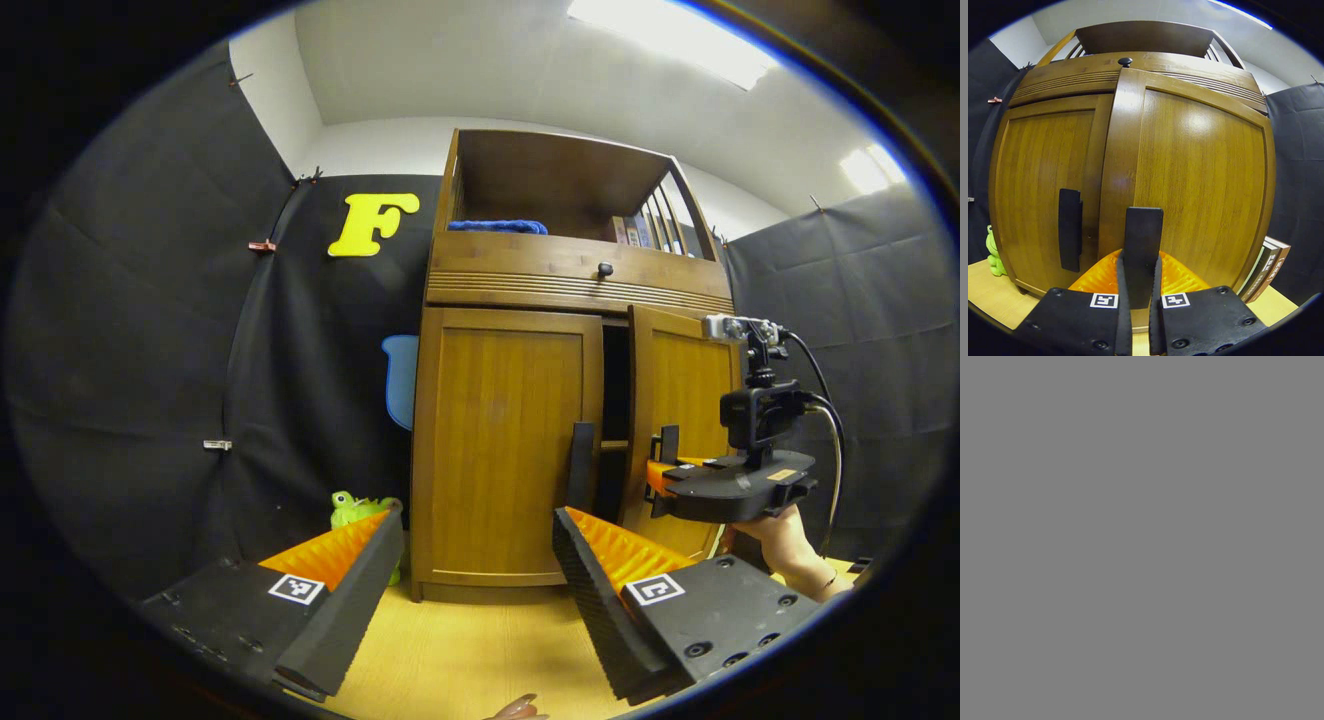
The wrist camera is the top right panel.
In terms of depth, which comes first from the camera: pixel (x=1179, y=68) or pixel (x=1217, y=226)?
Answer: Pixel (x=1217, y=226).
Is the dark knob at (x=1124, y=62) out past 13cm from the camera? Write 1 for yes and 0 for no.
Answer: 1
Give the 3D distance separating pixel (x=1217, y=226) and the dark knob at (x=1124, y=62).
Answer: About 34.5cm.
what depth is pixel (x=1162, y=96) at
Answer: About 17.9cm.
